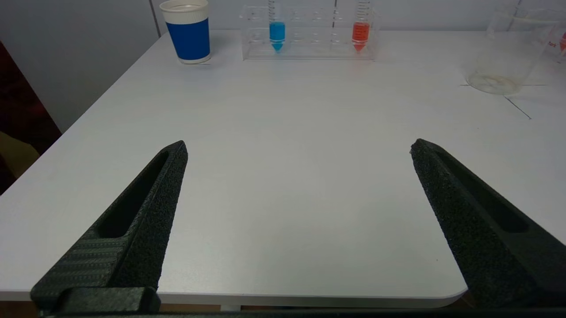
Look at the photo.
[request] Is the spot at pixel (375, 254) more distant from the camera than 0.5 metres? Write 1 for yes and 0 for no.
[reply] 0
